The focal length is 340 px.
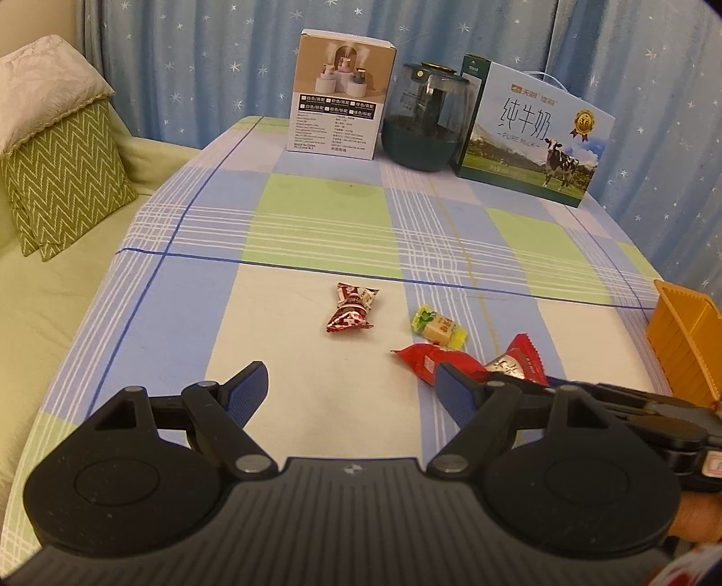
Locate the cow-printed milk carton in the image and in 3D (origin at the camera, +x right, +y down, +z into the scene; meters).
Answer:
(537, 135), at (0.306, -0.247, 0.456)

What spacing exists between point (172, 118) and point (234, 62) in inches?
13.10

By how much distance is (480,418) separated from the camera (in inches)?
3.03

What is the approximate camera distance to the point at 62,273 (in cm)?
63.2

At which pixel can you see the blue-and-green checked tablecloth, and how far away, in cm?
(316, 217), 35.9 cm

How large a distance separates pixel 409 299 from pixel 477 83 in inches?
15.35

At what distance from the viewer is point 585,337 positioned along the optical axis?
29.3 centimetres

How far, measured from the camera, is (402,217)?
386mm

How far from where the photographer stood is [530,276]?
34.9cm

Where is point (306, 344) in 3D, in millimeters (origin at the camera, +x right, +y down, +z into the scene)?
(-34, 43, 243)

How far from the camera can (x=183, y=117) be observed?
0.912 metres

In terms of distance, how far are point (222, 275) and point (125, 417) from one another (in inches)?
8.39

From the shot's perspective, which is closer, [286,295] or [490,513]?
[490,513]

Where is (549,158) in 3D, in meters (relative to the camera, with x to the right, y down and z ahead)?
(0.341, -0.219, 0.481)

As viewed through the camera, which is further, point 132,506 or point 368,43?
point 368,43

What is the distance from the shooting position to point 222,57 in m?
0.734

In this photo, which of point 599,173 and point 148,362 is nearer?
point 148,362

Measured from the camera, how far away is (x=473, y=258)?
35.2 centimetres

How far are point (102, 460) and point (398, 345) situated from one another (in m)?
0.224
